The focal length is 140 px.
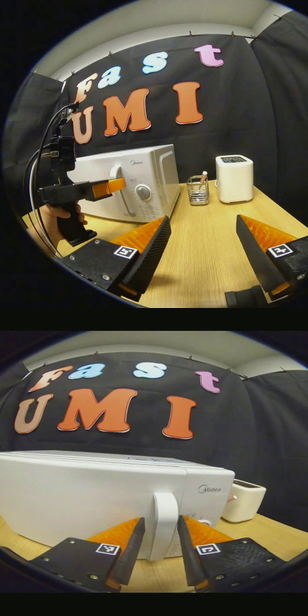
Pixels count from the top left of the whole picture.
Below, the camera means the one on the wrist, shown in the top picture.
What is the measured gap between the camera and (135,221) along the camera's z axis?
39.2 cm

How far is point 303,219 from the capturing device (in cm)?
32.3

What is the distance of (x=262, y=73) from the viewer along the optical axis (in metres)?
0.567

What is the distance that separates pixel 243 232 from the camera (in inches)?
3.75

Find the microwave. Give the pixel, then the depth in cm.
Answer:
(149, 171), 35.7 cm

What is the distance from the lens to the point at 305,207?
33.5 centimetres

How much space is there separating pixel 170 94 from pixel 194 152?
0.435 metres

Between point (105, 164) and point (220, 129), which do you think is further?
point (220, 129)

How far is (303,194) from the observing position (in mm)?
363

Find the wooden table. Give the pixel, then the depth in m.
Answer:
(205, 243), 0.236 m

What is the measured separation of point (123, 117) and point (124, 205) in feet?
2.213

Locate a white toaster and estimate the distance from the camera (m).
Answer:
(234,178), 0.378 m

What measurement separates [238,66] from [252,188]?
0.907 m

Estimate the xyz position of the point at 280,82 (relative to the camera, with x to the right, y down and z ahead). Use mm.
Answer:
(712, -546, 459)

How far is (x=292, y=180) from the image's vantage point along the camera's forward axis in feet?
1.492

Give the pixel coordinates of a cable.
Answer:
[31,186]

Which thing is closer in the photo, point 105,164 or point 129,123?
point 105,164

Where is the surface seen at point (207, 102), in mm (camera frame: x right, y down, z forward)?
(292, -355, 718)

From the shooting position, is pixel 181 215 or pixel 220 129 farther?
pixel 220 129

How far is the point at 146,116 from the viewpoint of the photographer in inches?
32.84

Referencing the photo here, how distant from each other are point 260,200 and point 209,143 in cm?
46.9
